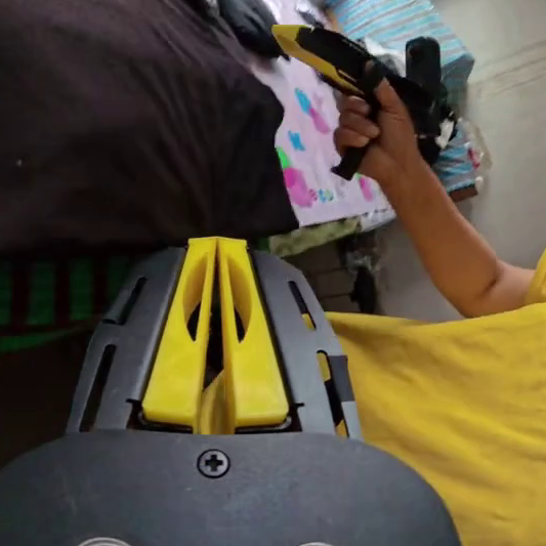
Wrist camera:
Of pixel column 273, row 294 and pixel column 260, row 374, the more remote from the camera is pixel column 273, row 294.
Of pixel column 254, row 21 and pixel column 174, row 370, the more remote from the camera is pixel column 254, row 21.
Of pixel column 175, row 326 and pixel column 374, row 260, the more remote from the camera is pixel column 374, row 260.
The Euclidean distance from pixel column 175, row 326 to pixel column 273, row 294 measures 0.034 m.
The picture puts pixel column 239, row 378 at a depth of 0.072 m.
The straight-line distance between pixel column 374, row 260 and pixel column 254, row 21 is 2.506 m.
